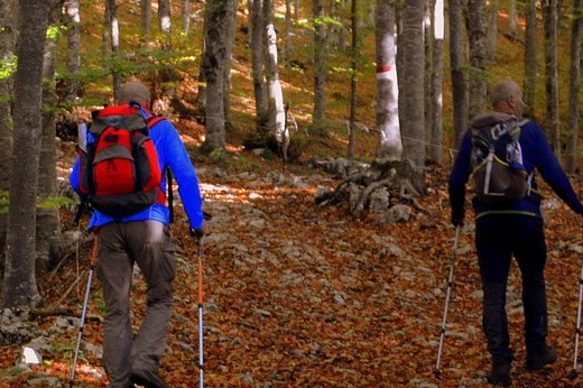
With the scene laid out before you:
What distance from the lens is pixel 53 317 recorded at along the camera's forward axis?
24.8ft

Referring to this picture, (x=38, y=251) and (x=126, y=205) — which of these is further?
(x=38, y=251)

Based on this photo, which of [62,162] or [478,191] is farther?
[62,162]

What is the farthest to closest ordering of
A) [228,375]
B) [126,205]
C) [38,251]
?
[38,251]
[228,375]
[126,205]

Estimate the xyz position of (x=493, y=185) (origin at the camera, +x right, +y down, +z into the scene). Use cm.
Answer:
(154, -7, 636)

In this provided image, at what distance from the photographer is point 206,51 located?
17.1 metres

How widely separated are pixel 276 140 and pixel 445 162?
10.2 m

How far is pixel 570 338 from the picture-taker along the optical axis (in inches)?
318

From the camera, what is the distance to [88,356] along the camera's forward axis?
672cm

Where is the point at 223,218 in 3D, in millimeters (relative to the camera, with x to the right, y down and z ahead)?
(-1047, 371, 12804)

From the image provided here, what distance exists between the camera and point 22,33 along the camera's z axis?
275 inches

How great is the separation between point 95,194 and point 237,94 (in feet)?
91.2

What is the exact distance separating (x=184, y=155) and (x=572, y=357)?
385 centimetres

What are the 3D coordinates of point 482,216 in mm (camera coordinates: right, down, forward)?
(1514, 181, 6608)

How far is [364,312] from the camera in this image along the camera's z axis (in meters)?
9.43

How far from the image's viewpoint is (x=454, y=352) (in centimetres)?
773

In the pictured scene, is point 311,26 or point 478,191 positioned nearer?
point 478,191

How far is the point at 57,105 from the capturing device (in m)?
8.98

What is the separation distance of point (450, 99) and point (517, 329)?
3230cm

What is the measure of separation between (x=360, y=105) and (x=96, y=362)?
1201 inches

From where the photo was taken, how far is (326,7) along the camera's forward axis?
40.0 m

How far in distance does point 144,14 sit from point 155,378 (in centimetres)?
2381

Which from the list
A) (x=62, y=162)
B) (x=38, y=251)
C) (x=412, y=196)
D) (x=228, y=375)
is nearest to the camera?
(x=228, y=375)
